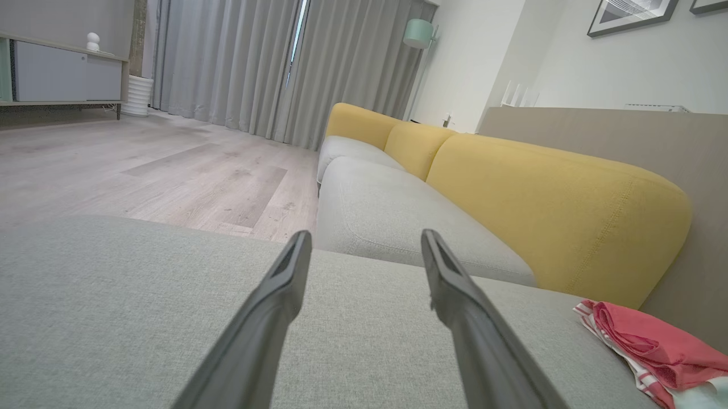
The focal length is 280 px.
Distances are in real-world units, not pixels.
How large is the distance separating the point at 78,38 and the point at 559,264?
11.087 ft

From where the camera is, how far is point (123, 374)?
7.07 inches

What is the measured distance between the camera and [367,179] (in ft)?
3.556

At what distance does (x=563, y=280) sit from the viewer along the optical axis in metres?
0.733

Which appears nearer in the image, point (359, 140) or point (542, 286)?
point (542, 286)

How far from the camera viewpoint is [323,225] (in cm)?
88.1

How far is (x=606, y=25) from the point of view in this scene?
4.356ft

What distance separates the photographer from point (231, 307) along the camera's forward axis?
26.3 centimetres

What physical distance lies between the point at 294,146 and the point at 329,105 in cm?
67.4

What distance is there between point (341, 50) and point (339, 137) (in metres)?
1.500

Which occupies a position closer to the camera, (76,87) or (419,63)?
(76,87)

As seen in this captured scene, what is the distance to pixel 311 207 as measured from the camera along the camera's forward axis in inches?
65.56

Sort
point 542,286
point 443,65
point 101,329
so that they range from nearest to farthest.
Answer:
1. point 101,329
2. point 542,286
3. point 443,65

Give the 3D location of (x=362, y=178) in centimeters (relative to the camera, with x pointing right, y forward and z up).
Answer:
(-0.5, 109.1, 14.9)

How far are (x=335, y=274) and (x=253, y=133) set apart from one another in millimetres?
3505

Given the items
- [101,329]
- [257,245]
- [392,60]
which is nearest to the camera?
[101,329]

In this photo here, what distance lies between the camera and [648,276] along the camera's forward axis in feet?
2.337

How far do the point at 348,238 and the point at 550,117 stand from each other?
1.244m

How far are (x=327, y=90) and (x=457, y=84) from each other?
170.6 cm

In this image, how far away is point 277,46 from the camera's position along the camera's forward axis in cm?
315.1

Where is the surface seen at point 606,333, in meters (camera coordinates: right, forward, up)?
(0.348, 0.380, -0.168)

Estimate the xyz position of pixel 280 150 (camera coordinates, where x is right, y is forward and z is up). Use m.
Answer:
(-0.897, 3.019, 0.725)

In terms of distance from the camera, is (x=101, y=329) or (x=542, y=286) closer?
(x=101, y=329)
